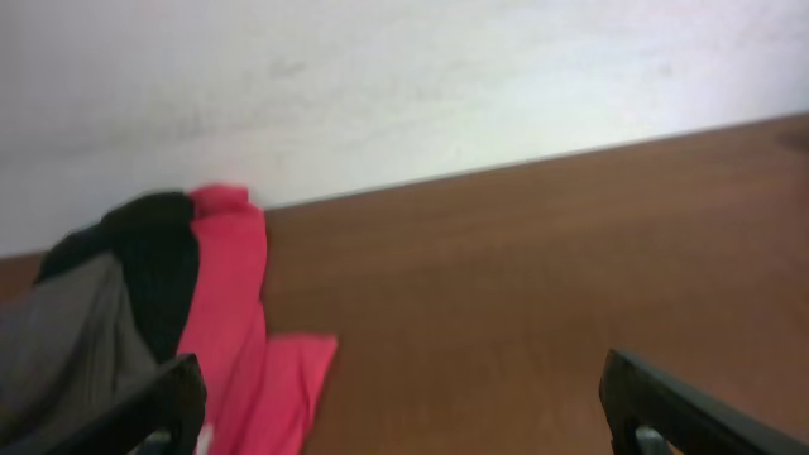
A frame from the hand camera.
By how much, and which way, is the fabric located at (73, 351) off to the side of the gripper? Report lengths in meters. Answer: Best guess: 0.287 m left.
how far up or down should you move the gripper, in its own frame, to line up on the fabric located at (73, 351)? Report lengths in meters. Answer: The gripper should go 0.178 m down.
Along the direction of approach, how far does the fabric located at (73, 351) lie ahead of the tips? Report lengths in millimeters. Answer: About 197 mm, forward only.
